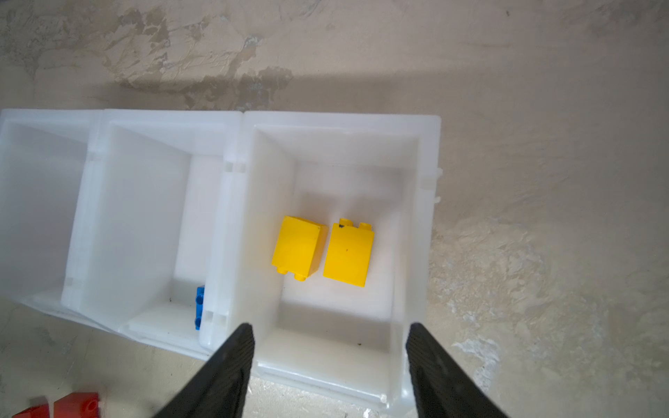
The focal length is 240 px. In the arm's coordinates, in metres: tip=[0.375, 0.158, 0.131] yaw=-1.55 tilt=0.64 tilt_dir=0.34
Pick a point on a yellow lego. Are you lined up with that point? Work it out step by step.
Yellow lego: pixel (300, 242)
Going straight down, the gripper lands at: (358, 286)
Offset right in the picture ≈ -0.040 m
Offset up in the picture ≈ 0.036 m
Picture right, in the arm's axes = (cos(yaw), sin(yaw)) = (cos(-1.55), sin(-1.55)) = (0.021, -1.000)
Picture up, in the arm's axes = (-sin(yaw), cos(yaw)) = (1.000, 0.021)
Move = offset right × picture right + offset up × picture up = -0.040 × (0.021, -1.000) + 0.036 × (1.000, 0.021) = (0.035, 0.041) m
Target = tip + move = (0.375, 0.158) + (0.035, 0.041) = (0.410, 0.199) m
Length of the move = √(0.035² + 0.041²) = 0.054 m
Lined up (within 0.02 m)? 0.054 ≥ 0.02, so no
